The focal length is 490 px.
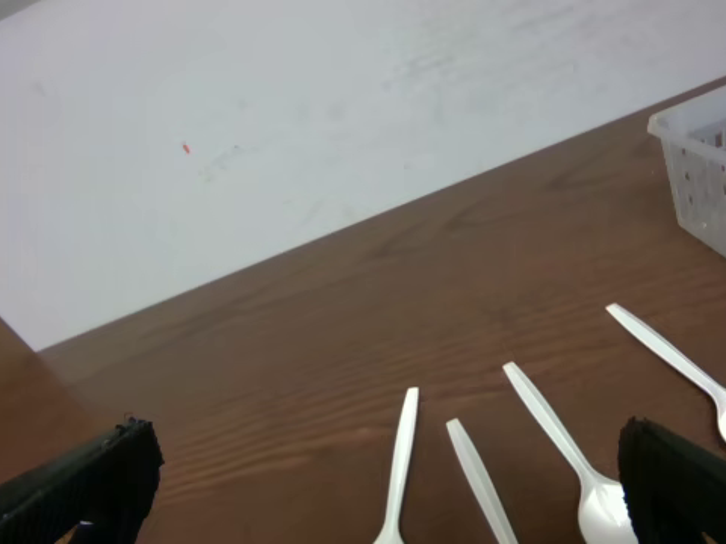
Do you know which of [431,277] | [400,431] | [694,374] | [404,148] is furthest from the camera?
[404,148]

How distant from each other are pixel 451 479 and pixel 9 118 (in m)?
0.58

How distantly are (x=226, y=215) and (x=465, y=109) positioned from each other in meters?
0.31

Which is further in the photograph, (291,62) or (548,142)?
(548,142)

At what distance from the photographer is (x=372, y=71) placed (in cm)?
52.3

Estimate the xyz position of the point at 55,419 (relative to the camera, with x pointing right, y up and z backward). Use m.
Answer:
(-0.321, -0.154, -0.522)

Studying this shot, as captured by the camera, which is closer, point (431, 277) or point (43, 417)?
point (431, 277)

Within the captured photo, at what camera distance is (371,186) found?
1.922ft

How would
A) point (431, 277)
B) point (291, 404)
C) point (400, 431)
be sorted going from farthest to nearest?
point (431, 277) → point (291, 404) → point (400, 431)

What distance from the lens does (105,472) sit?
81 mm

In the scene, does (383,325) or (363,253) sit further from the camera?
(363,253)

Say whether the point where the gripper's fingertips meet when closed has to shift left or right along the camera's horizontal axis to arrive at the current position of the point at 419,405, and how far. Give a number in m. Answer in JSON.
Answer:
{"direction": "right", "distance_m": 0.036}

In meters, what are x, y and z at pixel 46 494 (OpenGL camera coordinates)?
(-0.043, -0.031, -0.068)

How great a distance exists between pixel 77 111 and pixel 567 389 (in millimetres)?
556

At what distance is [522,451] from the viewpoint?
270 millimetres

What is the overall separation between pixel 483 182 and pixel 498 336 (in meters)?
0.27

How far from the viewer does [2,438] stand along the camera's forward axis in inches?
21.02

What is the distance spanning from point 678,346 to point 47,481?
31.4 centimetres

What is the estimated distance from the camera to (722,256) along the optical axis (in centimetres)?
32.5

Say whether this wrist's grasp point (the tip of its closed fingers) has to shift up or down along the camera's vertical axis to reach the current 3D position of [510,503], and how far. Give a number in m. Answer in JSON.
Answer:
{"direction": "down", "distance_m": 0.085}

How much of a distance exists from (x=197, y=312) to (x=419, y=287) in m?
0.29

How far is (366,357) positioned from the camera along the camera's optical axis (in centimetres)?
39.6

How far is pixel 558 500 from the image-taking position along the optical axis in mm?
238

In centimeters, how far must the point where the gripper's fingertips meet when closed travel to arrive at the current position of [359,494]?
21.8

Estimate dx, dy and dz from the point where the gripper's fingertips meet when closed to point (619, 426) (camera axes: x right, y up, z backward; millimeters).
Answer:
(135, -49, -161)

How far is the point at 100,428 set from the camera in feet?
1.54

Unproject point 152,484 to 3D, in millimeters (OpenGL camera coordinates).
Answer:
(-41, -41, -97)
